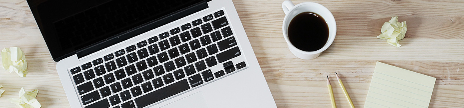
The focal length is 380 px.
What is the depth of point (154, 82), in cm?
64.7
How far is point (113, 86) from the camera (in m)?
0.649
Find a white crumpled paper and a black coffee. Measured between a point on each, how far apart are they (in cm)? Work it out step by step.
White crumpled paper: pixel (393, 31), depth ≈ 65.6 cm
Black coffee: pixel (308, 31), depth ≈ 63.5 cm
Gap in the image plane ≈ 15.1 cm
Depth gap = 65.6 - 63.5 = 2.1 cm
Total distance = √(gap in the image plane² + depth gap²) = √(15.1² + 2.1²) = 15.2 cm
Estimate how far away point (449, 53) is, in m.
0.670
